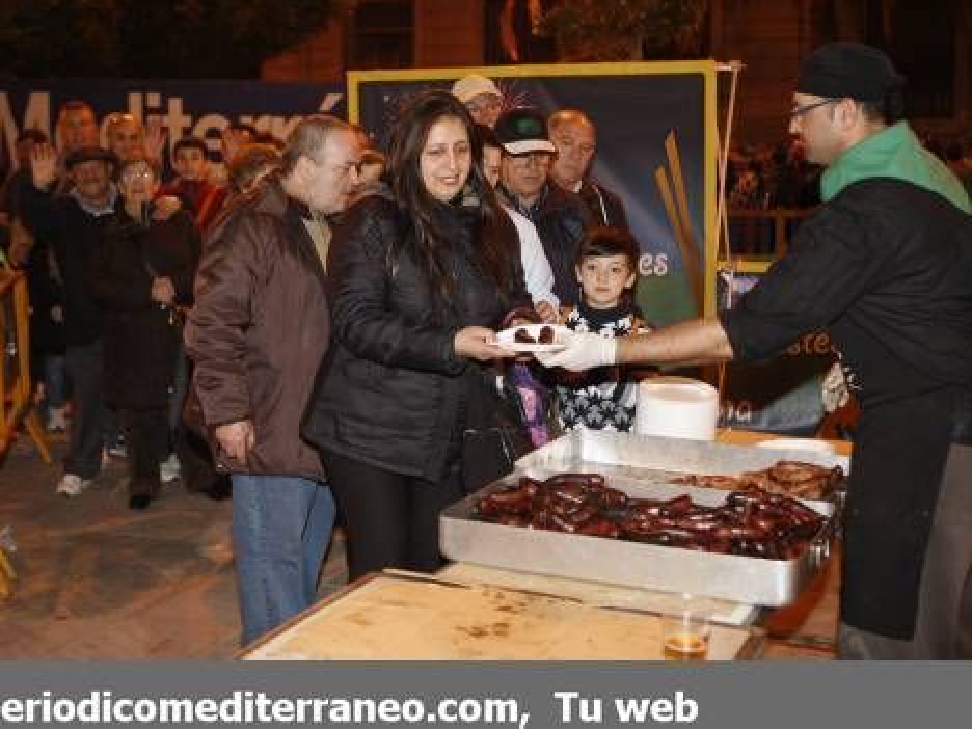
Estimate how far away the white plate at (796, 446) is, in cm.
460.5
